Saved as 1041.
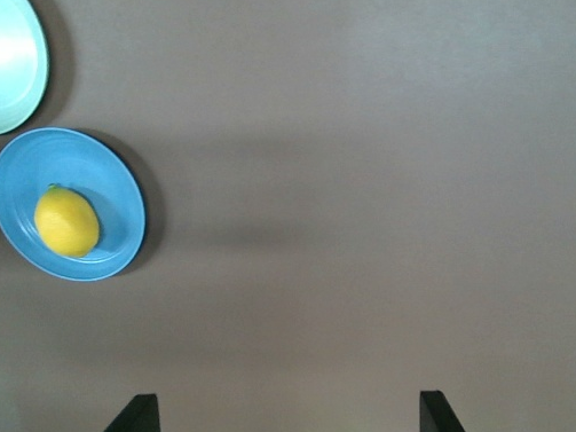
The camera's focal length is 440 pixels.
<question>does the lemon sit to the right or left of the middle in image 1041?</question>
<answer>Left</answer>
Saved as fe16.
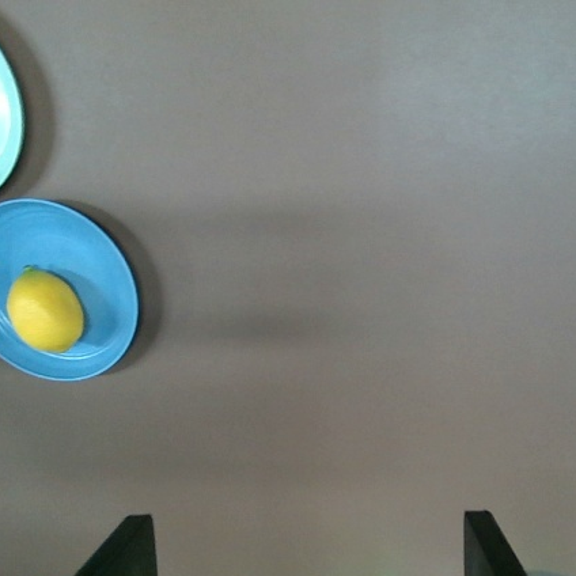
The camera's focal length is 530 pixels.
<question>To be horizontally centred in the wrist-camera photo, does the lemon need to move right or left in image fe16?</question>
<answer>Right</answer>
